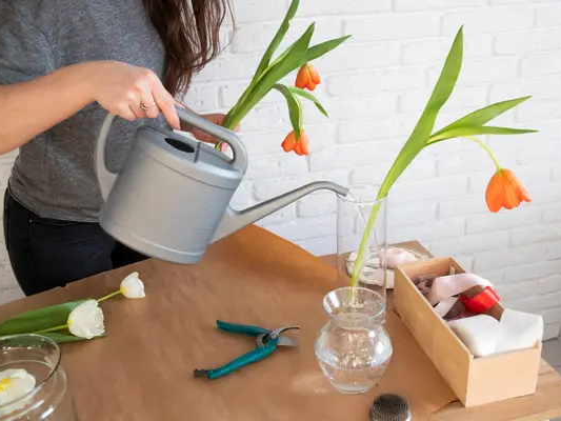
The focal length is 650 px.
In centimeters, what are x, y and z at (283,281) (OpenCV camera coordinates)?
(0, 10, 95)

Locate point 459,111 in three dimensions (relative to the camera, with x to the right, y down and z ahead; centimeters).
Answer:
(38, -21, 140)

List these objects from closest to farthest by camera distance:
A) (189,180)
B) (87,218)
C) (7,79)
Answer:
1. (189,180)
2. (7,79)
3. (87,218)

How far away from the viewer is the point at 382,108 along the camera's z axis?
136cm

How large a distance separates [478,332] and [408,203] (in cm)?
80

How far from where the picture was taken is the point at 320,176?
1381mm

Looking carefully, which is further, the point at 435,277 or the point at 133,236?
the point at 435,277

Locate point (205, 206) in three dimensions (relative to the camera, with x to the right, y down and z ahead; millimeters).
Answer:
(-75, -4, 656)

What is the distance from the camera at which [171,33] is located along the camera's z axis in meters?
1.01

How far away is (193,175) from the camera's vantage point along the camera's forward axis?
2.06 ft

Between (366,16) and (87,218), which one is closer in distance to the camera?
(87,218)

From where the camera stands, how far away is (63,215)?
1.02 meters

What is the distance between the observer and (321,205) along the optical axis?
1.41 meters

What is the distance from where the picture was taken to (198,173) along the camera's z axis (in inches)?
24.7

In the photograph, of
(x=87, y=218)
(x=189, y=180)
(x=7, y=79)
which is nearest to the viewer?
(x=189, y=180)

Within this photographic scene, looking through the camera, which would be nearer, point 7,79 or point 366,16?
point 7,79

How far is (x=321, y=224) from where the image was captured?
56.4 inches

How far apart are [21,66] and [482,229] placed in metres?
1.13

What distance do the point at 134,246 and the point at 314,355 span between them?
10.4 inches

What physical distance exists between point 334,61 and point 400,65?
15 centimetres

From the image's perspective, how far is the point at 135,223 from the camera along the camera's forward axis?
65 centimetres

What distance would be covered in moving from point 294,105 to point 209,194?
25 cm

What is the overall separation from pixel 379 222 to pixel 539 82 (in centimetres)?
79
